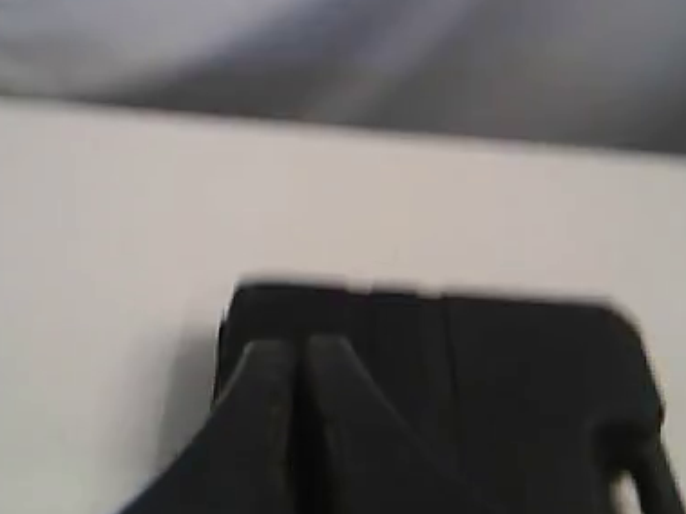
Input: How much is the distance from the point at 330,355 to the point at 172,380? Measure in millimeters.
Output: Approximately 395 millimeters
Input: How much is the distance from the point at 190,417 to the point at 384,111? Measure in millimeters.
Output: Approximately 484 millimeters
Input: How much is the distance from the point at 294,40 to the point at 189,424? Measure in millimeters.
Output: Approximately 450 millimeters
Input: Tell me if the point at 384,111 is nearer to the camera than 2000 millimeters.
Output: Yes
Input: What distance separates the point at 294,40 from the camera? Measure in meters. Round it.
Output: Approximately 0.82 meters
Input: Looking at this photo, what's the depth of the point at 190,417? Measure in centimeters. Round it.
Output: Approximately 48 centimeters
